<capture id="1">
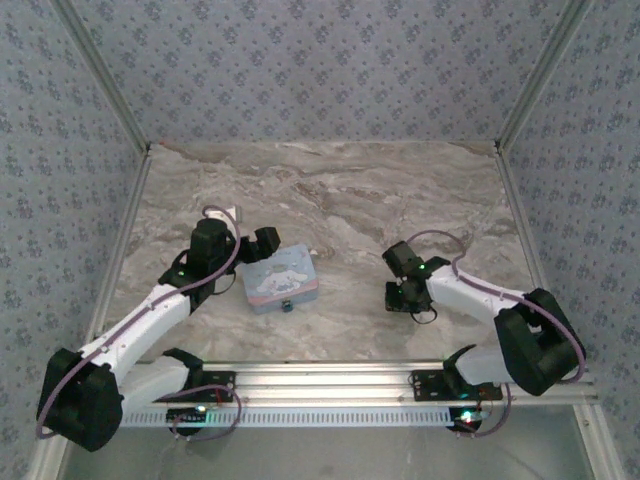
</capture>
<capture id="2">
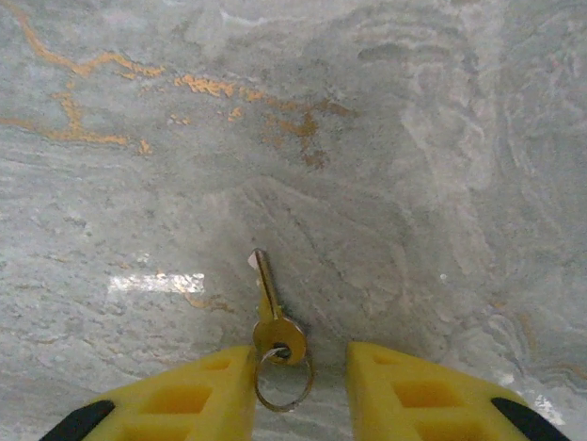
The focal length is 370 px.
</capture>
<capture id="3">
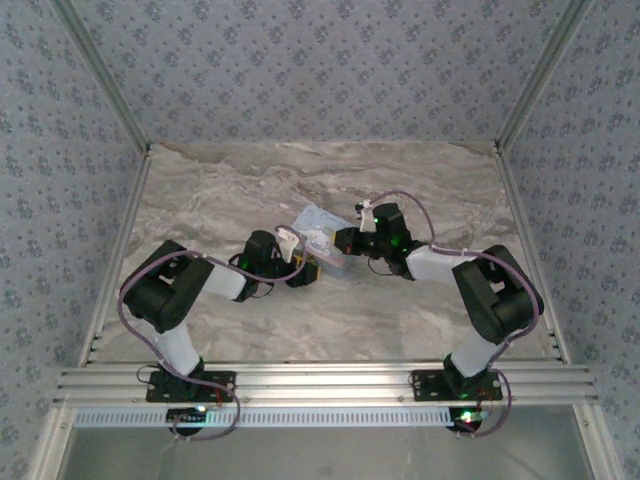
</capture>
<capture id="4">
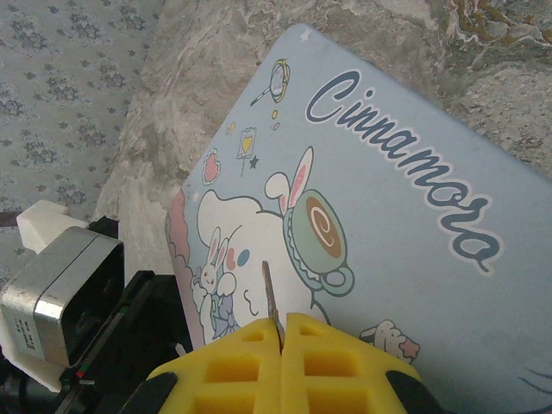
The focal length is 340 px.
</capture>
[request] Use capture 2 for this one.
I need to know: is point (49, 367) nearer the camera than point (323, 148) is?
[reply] no
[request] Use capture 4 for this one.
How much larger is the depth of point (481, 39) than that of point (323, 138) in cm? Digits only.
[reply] 3.9
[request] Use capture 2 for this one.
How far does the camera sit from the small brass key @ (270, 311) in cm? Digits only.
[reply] 8.9
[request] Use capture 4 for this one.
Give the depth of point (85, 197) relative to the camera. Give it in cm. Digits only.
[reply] 61.0
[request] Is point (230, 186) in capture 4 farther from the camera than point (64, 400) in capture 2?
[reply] yes
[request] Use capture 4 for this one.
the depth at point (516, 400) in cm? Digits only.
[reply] 6.3
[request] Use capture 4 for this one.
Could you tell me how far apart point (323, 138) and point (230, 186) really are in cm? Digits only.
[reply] 5.7
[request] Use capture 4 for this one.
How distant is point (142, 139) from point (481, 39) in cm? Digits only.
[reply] 43.5
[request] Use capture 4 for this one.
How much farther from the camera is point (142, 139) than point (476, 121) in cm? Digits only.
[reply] 33.0
